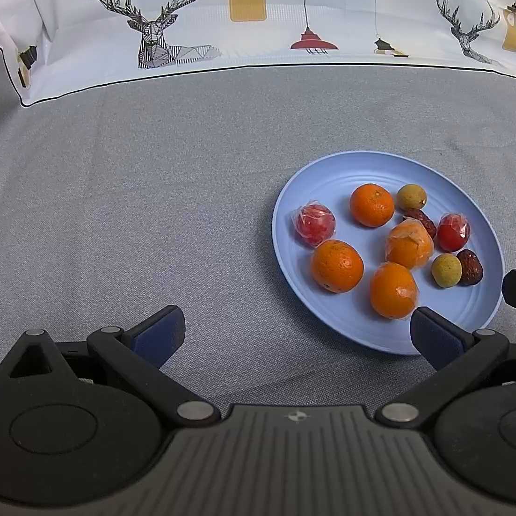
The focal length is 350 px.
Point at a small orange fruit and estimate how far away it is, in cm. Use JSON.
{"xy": [337, 266], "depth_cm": 23.4}
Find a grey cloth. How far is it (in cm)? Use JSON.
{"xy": [90, 209], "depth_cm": 26.8}
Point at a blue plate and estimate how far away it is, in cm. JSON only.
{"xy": [329, 180], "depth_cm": 31.4}
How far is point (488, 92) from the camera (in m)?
0.523
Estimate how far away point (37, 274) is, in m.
0.220
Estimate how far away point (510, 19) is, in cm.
60.1
